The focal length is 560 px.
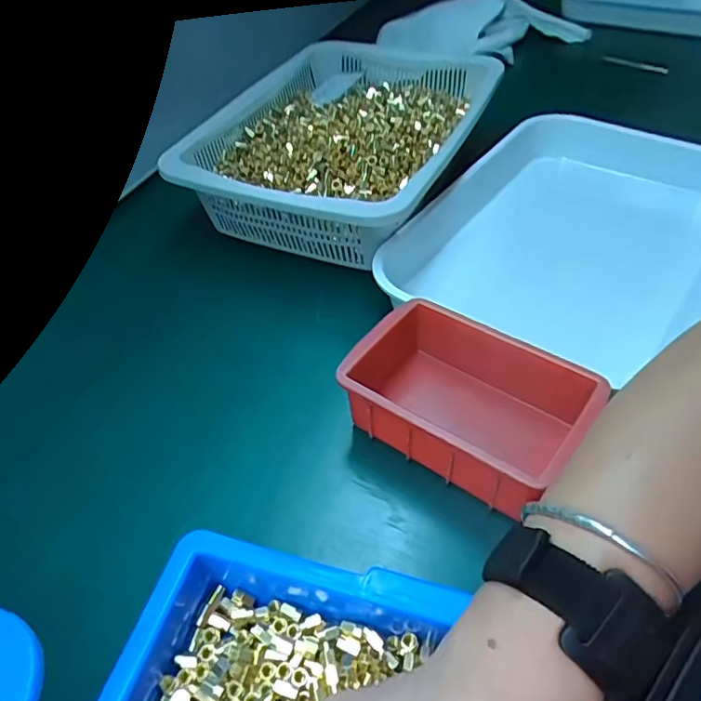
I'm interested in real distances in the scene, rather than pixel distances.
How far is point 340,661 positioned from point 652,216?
1.739 ft

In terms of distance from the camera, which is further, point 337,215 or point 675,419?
point 337,215

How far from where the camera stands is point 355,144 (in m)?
0.491

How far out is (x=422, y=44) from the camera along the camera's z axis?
0.783m

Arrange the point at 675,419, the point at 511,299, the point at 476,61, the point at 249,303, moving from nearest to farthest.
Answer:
the point at 675,419
the point at 249,303
the point at 476,61
the point at 511,299

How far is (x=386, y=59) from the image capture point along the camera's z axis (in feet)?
2.217

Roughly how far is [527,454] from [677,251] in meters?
0.347

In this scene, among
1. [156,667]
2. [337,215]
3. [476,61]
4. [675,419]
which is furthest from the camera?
[476,61]

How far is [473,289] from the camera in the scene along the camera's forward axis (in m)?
0.701

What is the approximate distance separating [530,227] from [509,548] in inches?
19.67

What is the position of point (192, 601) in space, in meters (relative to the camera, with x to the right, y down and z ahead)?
(-0.086, 0.137, 0.307)

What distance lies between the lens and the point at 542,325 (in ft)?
2.258

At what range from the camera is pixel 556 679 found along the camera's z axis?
190 millimetres

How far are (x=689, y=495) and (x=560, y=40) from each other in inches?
33.94

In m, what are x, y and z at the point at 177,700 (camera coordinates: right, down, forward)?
(-0.083, 0.169, 0.270)

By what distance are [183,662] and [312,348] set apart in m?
0.243

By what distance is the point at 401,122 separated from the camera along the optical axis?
0.518 metres

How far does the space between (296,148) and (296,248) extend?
90mm

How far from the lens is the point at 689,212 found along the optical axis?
55.9 cm

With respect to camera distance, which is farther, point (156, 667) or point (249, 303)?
point (249, 303)

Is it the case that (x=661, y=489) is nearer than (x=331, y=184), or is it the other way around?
(x=661, y=489)

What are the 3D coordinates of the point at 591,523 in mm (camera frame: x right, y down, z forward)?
(89, 64, 206)

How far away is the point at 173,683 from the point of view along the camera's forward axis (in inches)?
10.92
